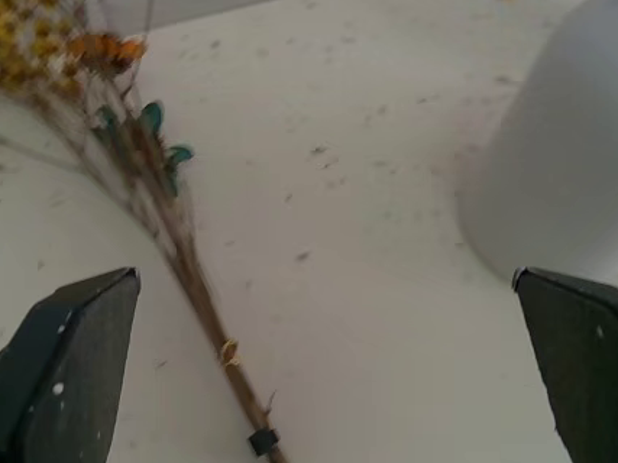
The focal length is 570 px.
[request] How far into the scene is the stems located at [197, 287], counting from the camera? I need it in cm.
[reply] approximately 24.7 cm
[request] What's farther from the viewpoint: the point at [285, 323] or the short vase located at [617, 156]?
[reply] the point at [285, 323]
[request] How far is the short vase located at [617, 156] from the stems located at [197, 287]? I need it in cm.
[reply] approximately 16.7 cm
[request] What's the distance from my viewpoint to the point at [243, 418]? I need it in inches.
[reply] approximately 8.6 in
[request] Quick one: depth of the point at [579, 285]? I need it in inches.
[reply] approximately 3.6 in
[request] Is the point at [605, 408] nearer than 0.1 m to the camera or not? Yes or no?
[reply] yes
